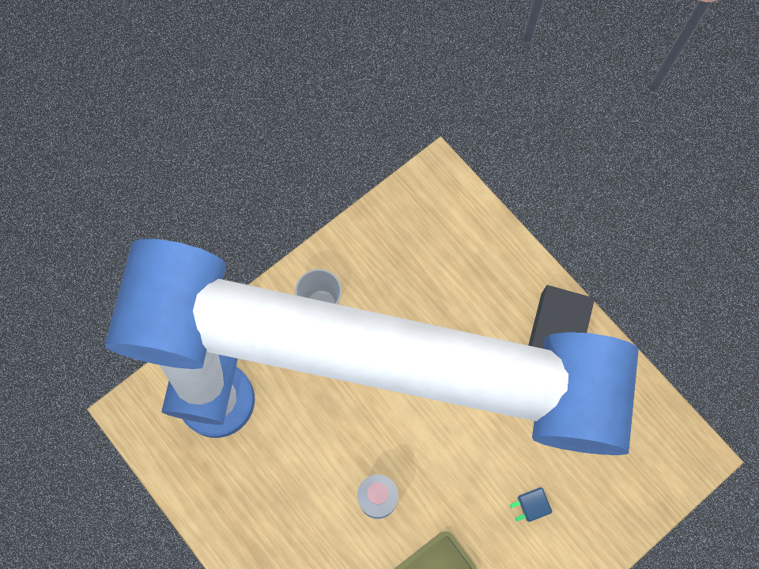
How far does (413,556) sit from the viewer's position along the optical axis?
1.410 meters

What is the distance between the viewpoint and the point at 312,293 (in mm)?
1555

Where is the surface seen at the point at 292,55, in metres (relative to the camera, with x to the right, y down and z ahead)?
(-0.245, -0.647, 2.565)

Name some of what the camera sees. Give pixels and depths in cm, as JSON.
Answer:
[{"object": "cup", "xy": [319, 286], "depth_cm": 154.1}, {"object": "bottle", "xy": [377, 496], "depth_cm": 129.3}]

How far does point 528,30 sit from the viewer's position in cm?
252.5

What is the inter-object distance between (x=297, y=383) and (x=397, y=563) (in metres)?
0.332

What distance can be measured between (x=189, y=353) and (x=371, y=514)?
59.5 cm

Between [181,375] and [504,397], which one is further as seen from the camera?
[181,375]

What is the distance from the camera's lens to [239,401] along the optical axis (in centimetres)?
147.3

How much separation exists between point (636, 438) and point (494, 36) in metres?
1.457

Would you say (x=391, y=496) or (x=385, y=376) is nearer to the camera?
(x=385, y=376)

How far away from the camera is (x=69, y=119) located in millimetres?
2509

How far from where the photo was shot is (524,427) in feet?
4.907

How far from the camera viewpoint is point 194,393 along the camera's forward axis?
119.2 cm

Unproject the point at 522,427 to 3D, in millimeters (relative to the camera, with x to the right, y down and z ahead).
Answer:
(236, 236, 1496)

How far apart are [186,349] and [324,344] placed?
0.126 metres

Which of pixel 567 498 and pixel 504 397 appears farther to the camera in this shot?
pixel 567 498

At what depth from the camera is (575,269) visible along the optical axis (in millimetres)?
2389
